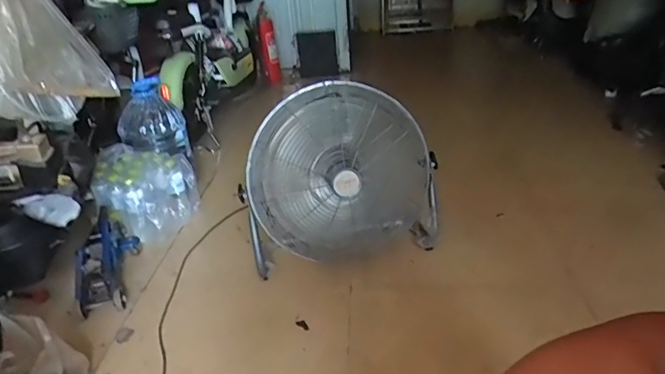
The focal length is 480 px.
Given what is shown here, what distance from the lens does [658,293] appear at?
1259 mm

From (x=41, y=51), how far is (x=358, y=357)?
36.92 inches

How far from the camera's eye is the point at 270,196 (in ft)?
4.09

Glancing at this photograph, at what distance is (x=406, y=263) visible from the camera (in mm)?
1363

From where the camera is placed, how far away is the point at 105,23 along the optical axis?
172.5 centimetres

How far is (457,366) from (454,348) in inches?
1.79

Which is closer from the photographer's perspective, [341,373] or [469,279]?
[341,373]

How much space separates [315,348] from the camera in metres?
1.13

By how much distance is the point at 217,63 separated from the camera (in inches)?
84.43

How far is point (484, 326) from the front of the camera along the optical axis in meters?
1.29

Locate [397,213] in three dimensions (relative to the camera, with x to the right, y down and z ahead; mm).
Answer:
(193, 79, 1437)

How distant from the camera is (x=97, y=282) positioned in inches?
49.26

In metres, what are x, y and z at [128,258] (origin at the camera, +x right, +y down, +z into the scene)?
(-0.614, 0.217, 1.450)

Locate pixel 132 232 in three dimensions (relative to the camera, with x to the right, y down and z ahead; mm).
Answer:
(-635, 145, 1523)

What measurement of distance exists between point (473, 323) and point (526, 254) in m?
0.25

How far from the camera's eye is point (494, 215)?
57.56 inches

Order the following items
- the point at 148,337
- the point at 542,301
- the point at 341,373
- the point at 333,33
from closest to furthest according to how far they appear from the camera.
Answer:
the point at 341,373 < the point at 148,337 < the point at 542,301 < the point at 333,33

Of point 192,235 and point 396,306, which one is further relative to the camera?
point 192,235

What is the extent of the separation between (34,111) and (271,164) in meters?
0.51

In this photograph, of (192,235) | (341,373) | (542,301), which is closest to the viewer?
(341,373)

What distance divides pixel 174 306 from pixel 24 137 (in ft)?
1.82

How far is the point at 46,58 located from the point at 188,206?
2.577ft

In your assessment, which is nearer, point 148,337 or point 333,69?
point 148,337
